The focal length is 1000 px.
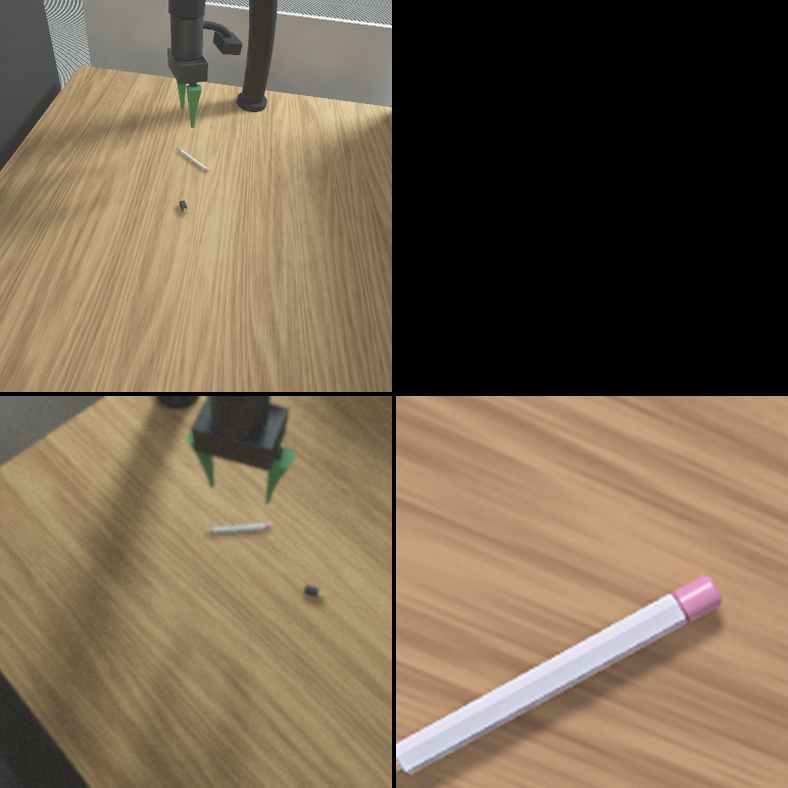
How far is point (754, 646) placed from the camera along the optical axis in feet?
0.929

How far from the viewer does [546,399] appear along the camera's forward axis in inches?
10.64

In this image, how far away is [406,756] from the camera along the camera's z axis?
0.267 m

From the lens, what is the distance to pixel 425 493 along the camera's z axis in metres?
0.270

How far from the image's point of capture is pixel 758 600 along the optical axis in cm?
28.2

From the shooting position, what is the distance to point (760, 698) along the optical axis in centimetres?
28.5

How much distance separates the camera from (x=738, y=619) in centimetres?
28.2

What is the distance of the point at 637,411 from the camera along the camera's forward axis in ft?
0.896
